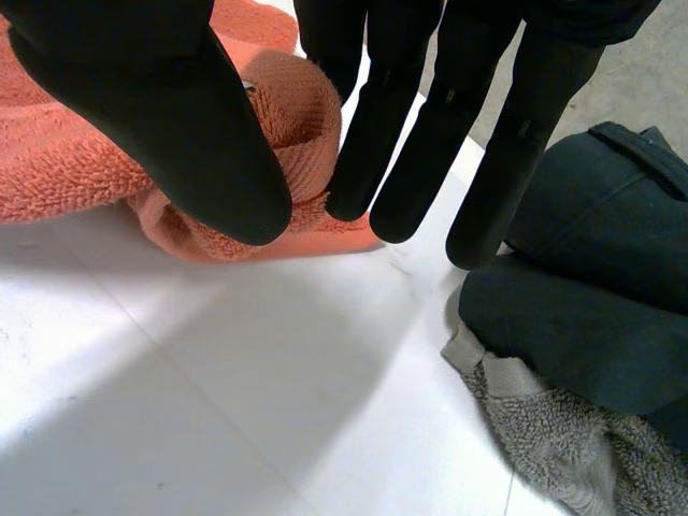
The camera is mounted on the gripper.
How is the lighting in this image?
Bright, with soft shadows on the white surface

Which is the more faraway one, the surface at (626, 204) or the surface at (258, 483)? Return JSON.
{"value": "surface at (626, 204)"}

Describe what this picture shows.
A black robotic hand reaches over an orange towel on a white surface, with a dark cloth and a grey towel lying to the right.

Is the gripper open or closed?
Partly open

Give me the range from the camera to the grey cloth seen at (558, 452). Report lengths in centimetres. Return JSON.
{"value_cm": 20.2}

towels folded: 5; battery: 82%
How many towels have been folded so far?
5 towels

